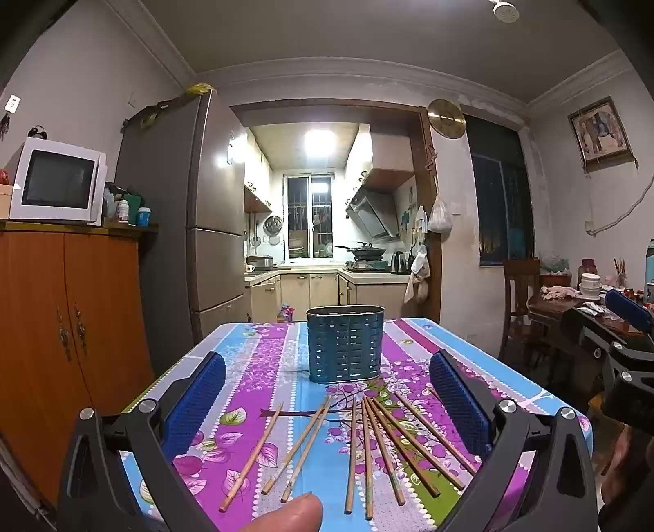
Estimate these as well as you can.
Of the fridge near (x=197, y=225) and the blue perforated metal utensil holder near (x=344, y=344), which has the smaller depth?
=> Closer: the blue perforated metal utensil holder
Of point (x=428, y=170) and the table near (x=525, y=387), which has the smaller depth?
=> Closer: the table near (x=525, y=387)
Of point (x=478, y=175) and point (x=160, y=193), which has the smaller depth?
=> Closer: point (x=160, y=193)
Of point (x=399, y=77) and point (x=274, y=201), which has the smaller depth?
=> Closer: point (x=399, y=77)
Of point (x=296, y=143) and point (x=417, y=304), which has the smaller depth?
=> Closer: point (x=417, y=304)
The fridge near (x=197, y=225) to the table near (x=525, y=387), how far?
=> Somewhere around 117 centimeters.
